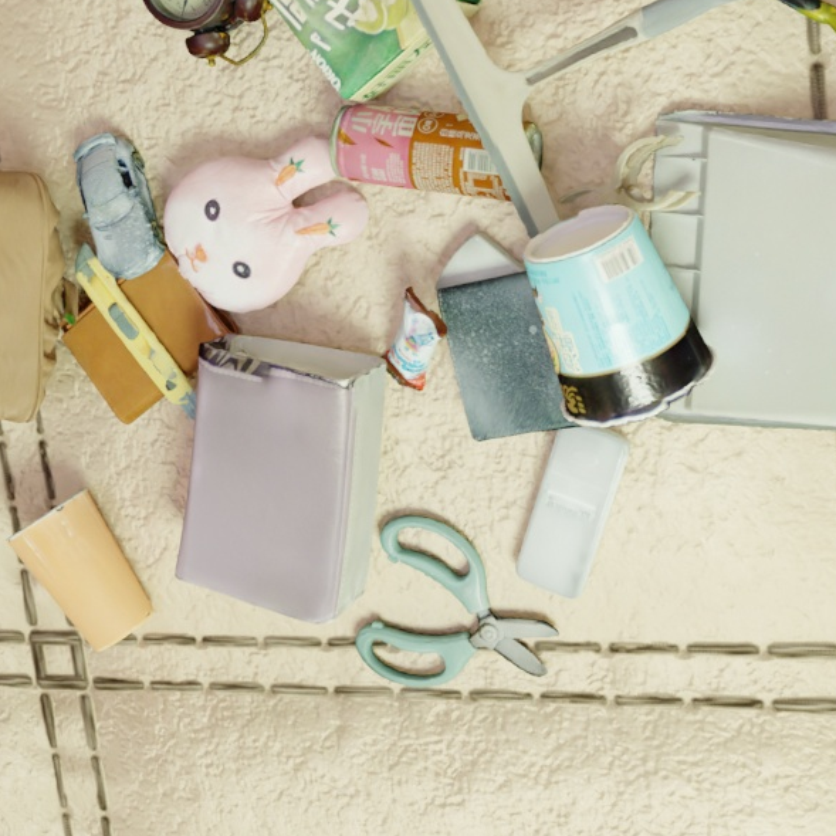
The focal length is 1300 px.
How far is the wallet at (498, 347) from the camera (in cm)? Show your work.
Edges: (483, 280), (524, 434)
Physical size across the view ~ 11.7 cm
Apparent size = sqrt((524 - 483)**2 + (434 - 280)**2) = 159 px
Distance from the camera = focal length * physical size / apparent size = 1300 * 11.7 / 159 = 95.7 cm
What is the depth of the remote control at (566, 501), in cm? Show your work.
Edges: (597, 428), (544, 590)
Physical size across the view ~ 12.7 cm
Apparent size = sqrt((597 - 544)**2 + (590 - 428)**2) = 170 px
Distance from the camera = focal length * physical size / apparent size = 1300 * 12.7 / 170 = 97.1 cm
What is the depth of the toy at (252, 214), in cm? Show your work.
Edges: (181, 274), (333, 168)
Physical size across the view ~ 14.3 cm
Apparent size = sqrt((333 - 181)**2 + (274 - 168)**2) = 185 px
Distance from the camera = focal length * physical size / apparent size = 1300 * 14.3 / 185 = 100.5 cm
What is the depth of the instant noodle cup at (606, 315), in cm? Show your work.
Edges: (556, 223), (654, 415)
Physical size across the view ~ 14.3 cm
Apparent size = sqrt((654 - 556)**2 + (415 - 223)**2) = 216 px
Distance from the camera = focal length * physical size / apparent size = 1300 * 14.3 / 216 = 86.1 cm
